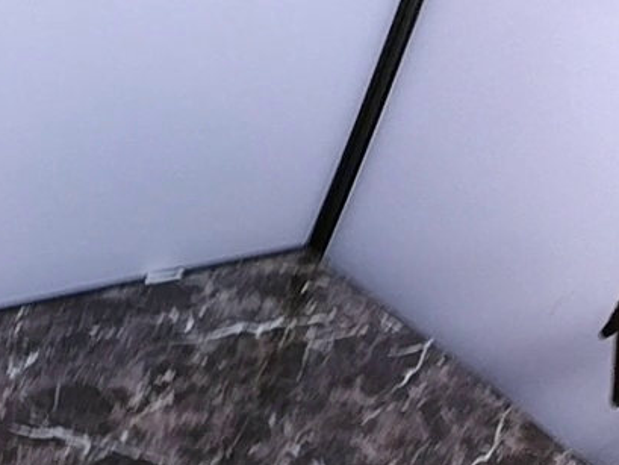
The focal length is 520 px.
The depth at point x=26, y=464 is 38.0 centimetres.
The distance between the lens and point x=93, y=105 is 54.9 centimetres.
The photo places point x=311, y=121 at a depth of 86.7 centimetres.
From the look of it, point x=442, y=55 is 87.0 centimetres from the camera.
Comparing point x=176, y=362 with point x=589, y=135, the nearer to the camera is point x=176, y=362.
Point x=233, y=35 is at a depth of 65.2 centimetres.
